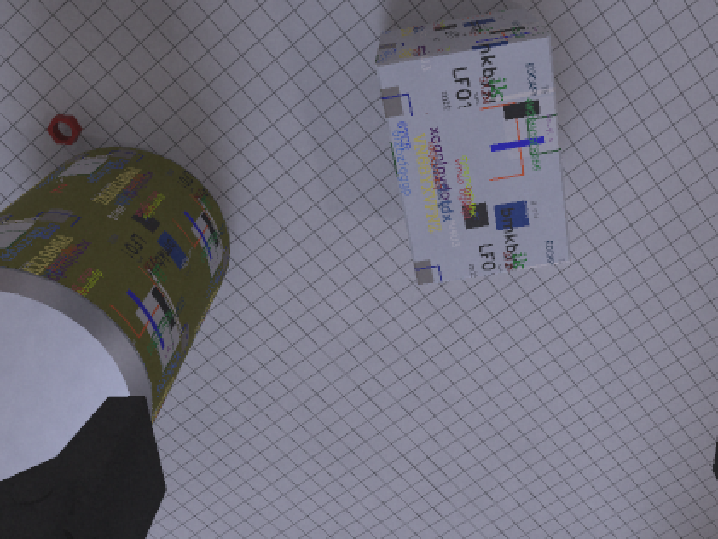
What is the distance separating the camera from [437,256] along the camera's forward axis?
0.808ft

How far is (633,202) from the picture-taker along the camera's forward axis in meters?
0.293

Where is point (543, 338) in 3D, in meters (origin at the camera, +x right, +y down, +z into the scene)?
(0.078, 0.029, 0.322)

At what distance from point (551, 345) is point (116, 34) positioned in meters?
0.205

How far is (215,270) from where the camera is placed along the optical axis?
0.285 meters

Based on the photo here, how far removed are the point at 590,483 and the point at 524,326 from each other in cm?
9.2

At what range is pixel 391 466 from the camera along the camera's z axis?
356 mm

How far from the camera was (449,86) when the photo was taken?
22.3 cm

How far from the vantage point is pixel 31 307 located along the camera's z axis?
0.201 meters

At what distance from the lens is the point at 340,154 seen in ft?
0.960

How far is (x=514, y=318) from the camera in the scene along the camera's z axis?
1.045ft

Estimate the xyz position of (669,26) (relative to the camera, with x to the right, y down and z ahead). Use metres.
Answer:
(0.108, -0.085, 0.264)

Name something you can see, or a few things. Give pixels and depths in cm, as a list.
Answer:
- can (52,314): 20.1 cm
- nut (58,133): 29.5 cm
- box (476,144): 23.0 cm
